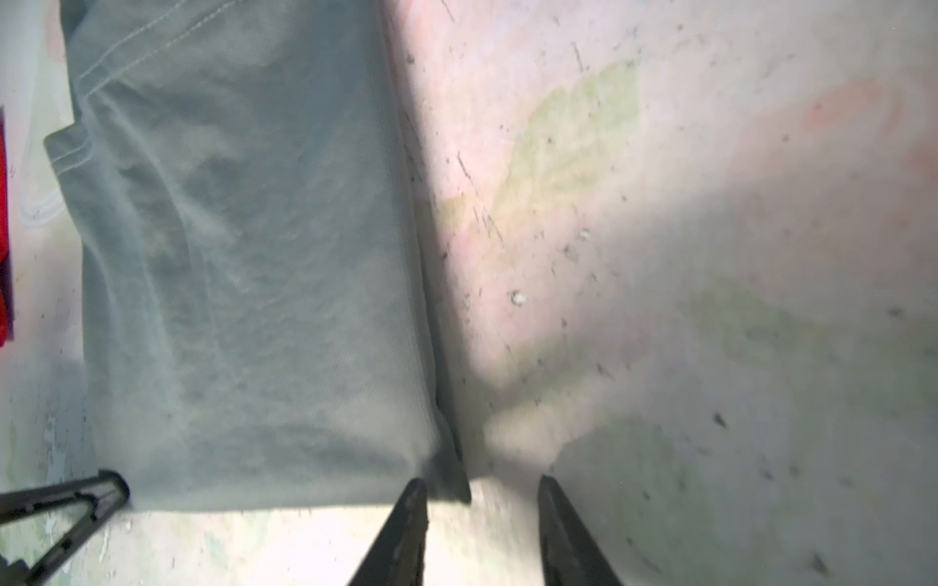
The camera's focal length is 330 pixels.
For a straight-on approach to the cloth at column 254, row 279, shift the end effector 84 mm left and 38 mm up.
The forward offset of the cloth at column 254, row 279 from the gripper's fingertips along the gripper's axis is 58 mm.
